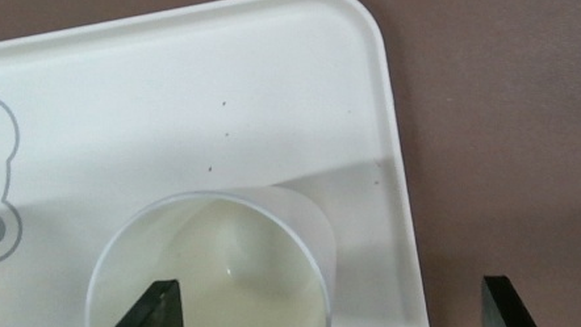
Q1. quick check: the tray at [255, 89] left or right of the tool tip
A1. left

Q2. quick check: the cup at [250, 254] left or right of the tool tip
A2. left

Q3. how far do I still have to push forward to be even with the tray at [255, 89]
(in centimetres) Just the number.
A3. 8

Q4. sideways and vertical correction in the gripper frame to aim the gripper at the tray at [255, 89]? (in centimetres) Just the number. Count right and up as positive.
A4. (-4, 6)

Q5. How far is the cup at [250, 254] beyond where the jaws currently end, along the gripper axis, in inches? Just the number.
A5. 3

